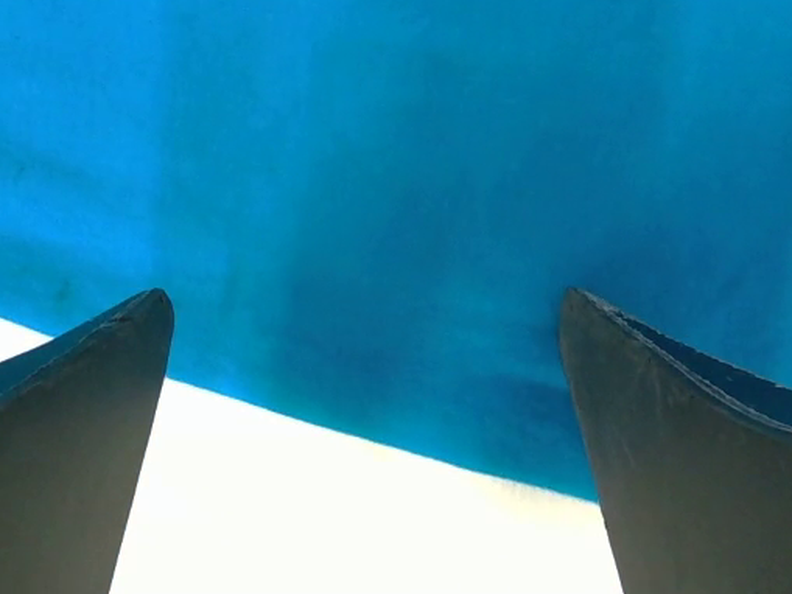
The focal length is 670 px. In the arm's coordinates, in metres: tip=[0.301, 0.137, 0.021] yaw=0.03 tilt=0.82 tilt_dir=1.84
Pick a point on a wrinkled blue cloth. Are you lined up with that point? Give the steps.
Wrinkled blue cloth: pixel (361, 94)
Where the gripper would land, going straight down: (380, 292)
Offset right in the image ≈ -0.004 m
Offset up in the image ≈ 0.048 m
Image right, in the arm's axes = (cos(yaw), sin(yaw)) = (cos(0.03), sin(0.03)) = (1.000, 0.030)
Image up, in the arm's axes = (-sin(yaw), cos(yaw)) = (-0.030, 1.000)
Move = offset right × image right + offset up × image up = -0.004 × (1.000, 0.030) + 0.048 × (-0.030, 1.000) = (-0.005, 0.048) m
New position = tip + move = (0.301, 0.137) + (-0.005, 0.048) = (0.296, 0.185) m
Length of the move = √((-0.005)² + 0.048²) = 0.048 m
Lined up (within 0.02 m)? 0.048 ≥ 0.02, so no
